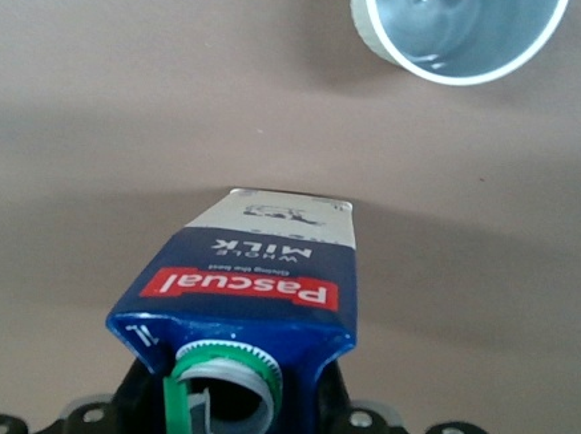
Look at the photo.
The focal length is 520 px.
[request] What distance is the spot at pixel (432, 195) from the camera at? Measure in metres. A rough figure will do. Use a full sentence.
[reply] The distance from the camera to the spot at pixel (432, 195) is 0.33 m.
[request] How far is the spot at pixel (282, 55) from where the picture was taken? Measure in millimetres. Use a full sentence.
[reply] Seen from the camera, the spot at pixel (282, 55) lies at a depth of 305 mm.
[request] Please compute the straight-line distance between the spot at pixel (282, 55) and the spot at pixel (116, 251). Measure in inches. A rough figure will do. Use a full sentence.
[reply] The actual distance between the spot at pixel (282, 55) and the spot at pixel (116, 251) is close to 7 in.
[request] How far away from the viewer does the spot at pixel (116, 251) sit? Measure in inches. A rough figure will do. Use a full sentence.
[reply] Seen from the camera, the spot at pixel (116, 251) lies at a depth of 14 in.
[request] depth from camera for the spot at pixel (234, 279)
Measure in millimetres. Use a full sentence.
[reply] Along the camera's viewing axis, the spot at pixel (234, 279) is 148 mm out.
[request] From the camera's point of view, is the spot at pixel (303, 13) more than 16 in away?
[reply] No
